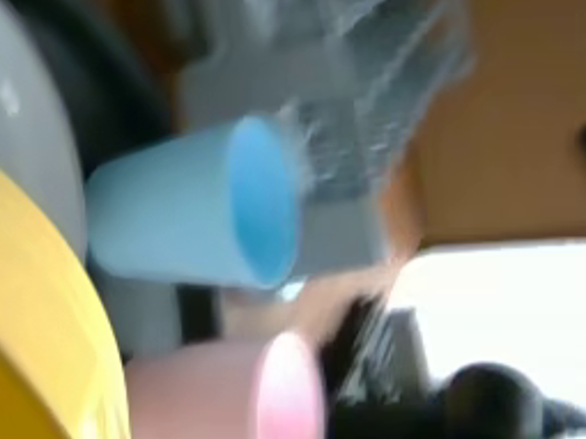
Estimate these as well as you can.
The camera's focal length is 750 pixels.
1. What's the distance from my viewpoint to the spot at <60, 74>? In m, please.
Roughly 0.342 meters.
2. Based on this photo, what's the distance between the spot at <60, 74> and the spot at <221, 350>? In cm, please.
Roughly 15.2 centimeters.
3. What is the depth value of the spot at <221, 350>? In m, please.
Roughly 0.355 meters.
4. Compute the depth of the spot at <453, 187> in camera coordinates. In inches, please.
Roughly 42.0 inches.
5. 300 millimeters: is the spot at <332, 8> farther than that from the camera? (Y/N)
Y.
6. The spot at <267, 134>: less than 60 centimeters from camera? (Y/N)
Y.
